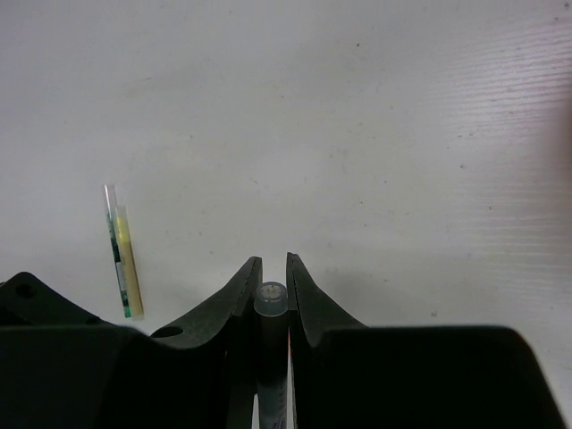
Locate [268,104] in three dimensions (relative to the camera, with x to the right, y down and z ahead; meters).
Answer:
(-0.014, -0.085, 0.266)

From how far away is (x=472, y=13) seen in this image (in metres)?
0.19

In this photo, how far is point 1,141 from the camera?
1.635 feet

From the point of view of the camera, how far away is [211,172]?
0.30 meters

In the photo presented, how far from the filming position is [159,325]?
13.81 inches

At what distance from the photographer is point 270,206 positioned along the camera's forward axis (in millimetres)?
272

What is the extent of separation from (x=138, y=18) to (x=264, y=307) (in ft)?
1.12

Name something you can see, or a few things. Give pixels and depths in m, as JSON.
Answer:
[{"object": "cap", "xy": [271, 299], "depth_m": 0.107}, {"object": "yellow-green pen", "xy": [124, 259], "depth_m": 0.358}]

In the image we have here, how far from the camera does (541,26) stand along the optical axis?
0.18 meters

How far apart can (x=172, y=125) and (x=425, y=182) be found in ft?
0.74

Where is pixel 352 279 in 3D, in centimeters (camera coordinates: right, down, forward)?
(4.4, 4.3, 24.2)

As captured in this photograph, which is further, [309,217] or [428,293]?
[309,217]

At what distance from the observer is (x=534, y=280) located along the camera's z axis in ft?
0.62

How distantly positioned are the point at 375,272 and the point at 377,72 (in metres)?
0.13

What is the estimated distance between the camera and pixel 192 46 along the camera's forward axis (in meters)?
0.30

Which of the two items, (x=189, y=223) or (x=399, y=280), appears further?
(x=189, y=223)

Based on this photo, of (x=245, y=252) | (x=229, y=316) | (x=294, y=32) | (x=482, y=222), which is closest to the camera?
(x=229, y=316)

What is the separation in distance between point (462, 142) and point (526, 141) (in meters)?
0.03
